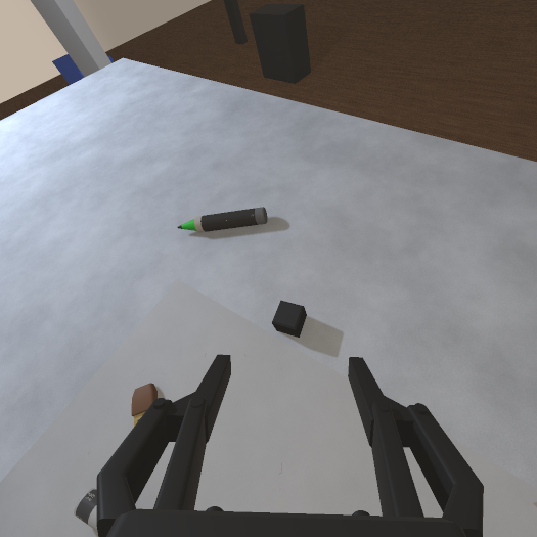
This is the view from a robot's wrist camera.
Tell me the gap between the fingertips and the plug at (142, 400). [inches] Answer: 5.3
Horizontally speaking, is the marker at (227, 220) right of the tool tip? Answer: No.
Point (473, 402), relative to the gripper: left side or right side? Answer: right
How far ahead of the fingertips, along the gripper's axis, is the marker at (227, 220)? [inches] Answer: 6.4
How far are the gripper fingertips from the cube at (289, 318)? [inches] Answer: 2.6
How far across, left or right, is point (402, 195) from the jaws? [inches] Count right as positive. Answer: 4.6
